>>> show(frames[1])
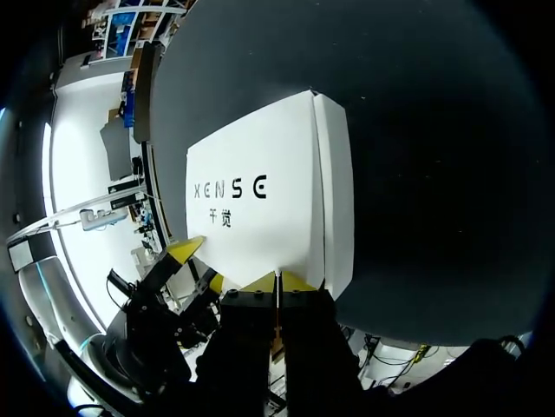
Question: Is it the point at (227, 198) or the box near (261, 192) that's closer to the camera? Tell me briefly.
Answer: The box near (261, 192), it seems.

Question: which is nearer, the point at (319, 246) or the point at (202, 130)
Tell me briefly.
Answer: The point at (319, 246), by the look of it.

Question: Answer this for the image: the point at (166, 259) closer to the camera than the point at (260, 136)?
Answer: no

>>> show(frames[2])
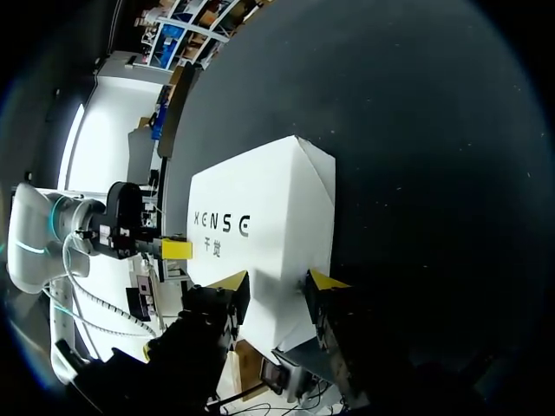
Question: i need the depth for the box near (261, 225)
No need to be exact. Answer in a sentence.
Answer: It's roughly 12cm from the lens.

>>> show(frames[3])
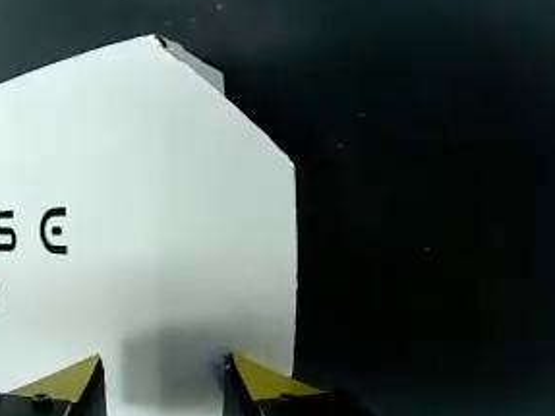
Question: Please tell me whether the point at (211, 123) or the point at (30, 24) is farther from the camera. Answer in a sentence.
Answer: The point at (30, 24), it's more distant.

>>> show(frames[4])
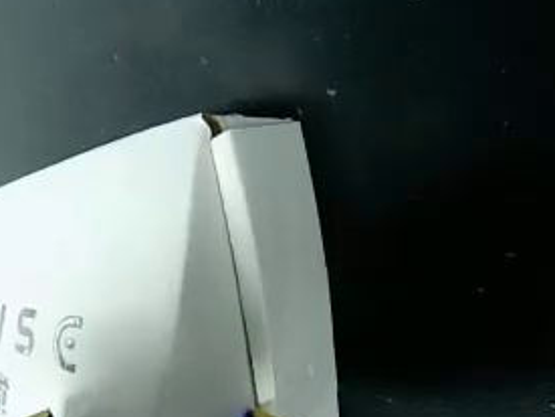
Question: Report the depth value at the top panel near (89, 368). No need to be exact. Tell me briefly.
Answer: 10cm from the camera.

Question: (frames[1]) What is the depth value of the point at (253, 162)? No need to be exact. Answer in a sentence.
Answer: I'd estimate 11cm.

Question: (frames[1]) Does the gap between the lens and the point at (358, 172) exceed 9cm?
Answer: yes

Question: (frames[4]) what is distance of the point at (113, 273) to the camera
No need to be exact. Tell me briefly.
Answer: Close to 10cm.

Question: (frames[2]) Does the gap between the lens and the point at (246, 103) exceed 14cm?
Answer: yes

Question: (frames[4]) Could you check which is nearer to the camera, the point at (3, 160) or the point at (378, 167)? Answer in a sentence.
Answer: The point at (378, 167) is closer.

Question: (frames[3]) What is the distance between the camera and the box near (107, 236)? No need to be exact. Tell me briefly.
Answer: Roughly 12cm.

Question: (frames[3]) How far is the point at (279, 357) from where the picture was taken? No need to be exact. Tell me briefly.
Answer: Maybe 11cm.

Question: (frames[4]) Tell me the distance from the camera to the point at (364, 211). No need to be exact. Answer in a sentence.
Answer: That's 12cm.

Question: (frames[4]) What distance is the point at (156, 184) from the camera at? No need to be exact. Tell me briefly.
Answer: Roughly 10cm.

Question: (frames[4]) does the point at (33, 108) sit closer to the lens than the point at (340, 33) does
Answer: no

